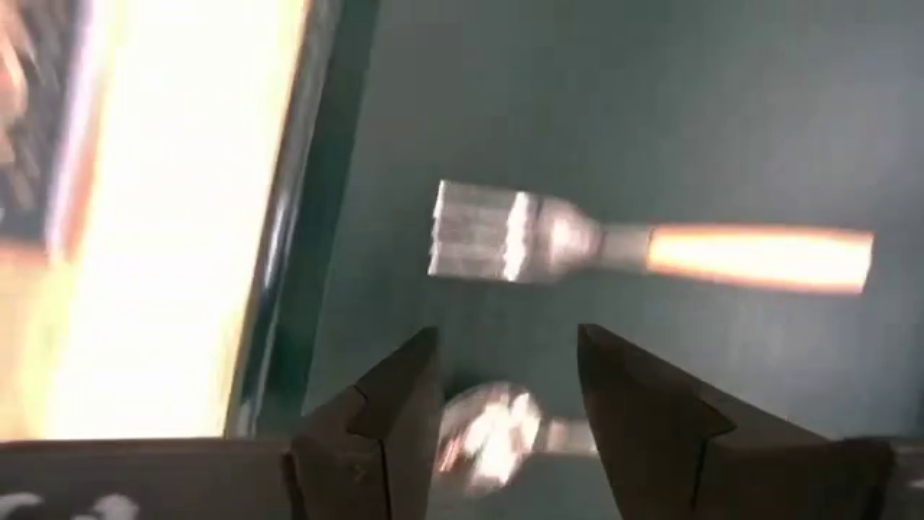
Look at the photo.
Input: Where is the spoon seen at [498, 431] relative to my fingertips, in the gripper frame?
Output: 3 millimetres right; 70 millimetres down; 55 millimetres forward
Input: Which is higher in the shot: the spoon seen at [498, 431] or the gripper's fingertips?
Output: the gripper's fingertips
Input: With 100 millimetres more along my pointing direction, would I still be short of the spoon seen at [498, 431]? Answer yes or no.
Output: no
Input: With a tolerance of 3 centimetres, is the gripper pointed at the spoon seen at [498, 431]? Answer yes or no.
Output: no
